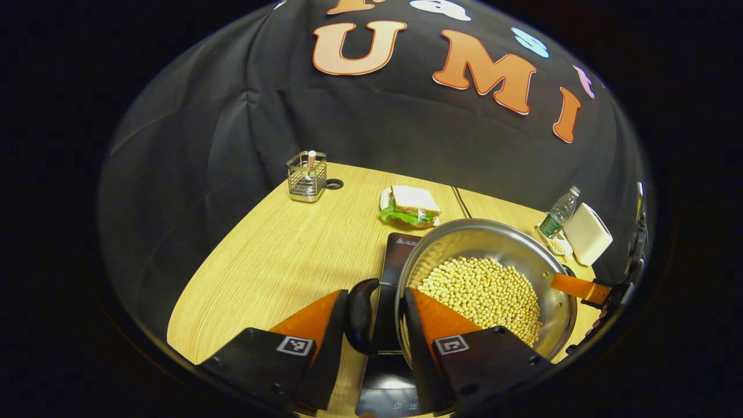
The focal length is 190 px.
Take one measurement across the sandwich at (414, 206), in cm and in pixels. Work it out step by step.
Real span ≈ 14.2 cm
Opposite edges: (380, 201), (440, 211)
Span in pixels = √((440 - 380)² + (211 - 201)²) = 61 px
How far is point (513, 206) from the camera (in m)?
0.58
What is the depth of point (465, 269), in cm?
22.3
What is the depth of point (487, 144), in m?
0.51
